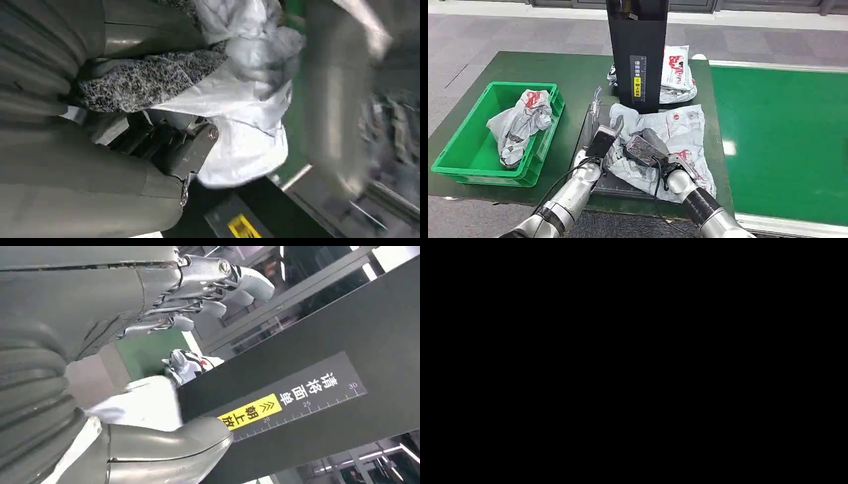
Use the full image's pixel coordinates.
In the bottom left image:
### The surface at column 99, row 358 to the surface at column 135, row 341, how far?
~5.1 inches.

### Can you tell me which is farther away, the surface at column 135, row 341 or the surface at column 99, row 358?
The surface at column 135, row 341.

